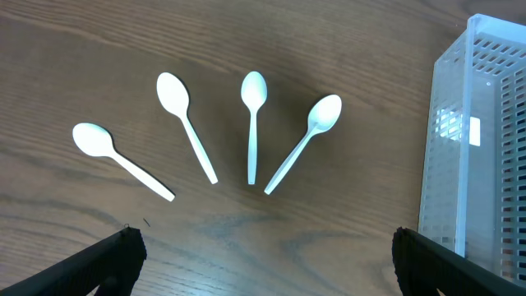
1. In this picture, the plastic spoon at (173, 93) is left of the gripper or right?
[A] right
[B] left
B
2. How much does the wrist need to advance for the fingertips to be even with the plastic spoon at (173, 93)?
[A] 58.8 cm
[B] 119.6 cm
[C] 243.3 cm
[D] 28.9 cm
D
